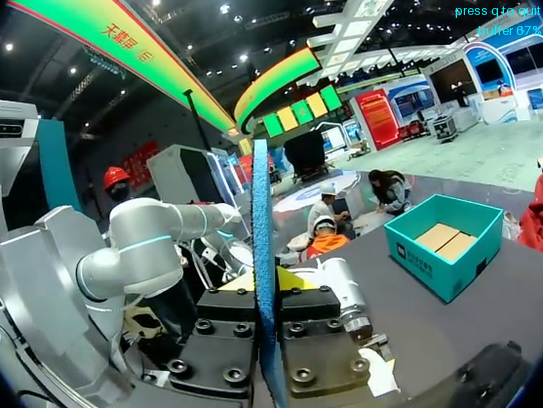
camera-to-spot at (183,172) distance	4.86 meters
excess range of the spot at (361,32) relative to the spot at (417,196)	2.77 meters
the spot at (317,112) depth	7.53 meters
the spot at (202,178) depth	5.54 meters
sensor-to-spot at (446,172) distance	2.60 meters
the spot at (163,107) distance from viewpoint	6.52 meters
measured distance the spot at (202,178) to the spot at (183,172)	0.74 meters
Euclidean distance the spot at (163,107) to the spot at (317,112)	6.07 meters
